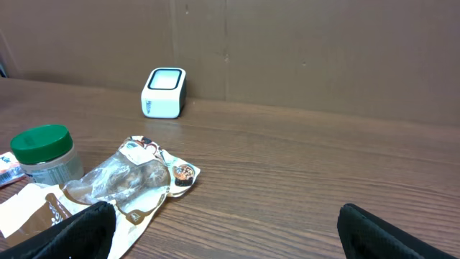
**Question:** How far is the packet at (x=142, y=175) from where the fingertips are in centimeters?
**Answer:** 26.4 cm

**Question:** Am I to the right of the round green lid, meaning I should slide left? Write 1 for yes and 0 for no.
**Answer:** 1

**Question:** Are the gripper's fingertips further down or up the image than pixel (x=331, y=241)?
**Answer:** up

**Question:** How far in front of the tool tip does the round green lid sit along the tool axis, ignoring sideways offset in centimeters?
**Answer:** 19.4 cm

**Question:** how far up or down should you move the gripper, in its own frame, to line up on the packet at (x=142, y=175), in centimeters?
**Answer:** 12.5 cm down

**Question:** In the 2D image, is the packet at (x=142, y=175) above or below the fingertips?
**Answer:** above

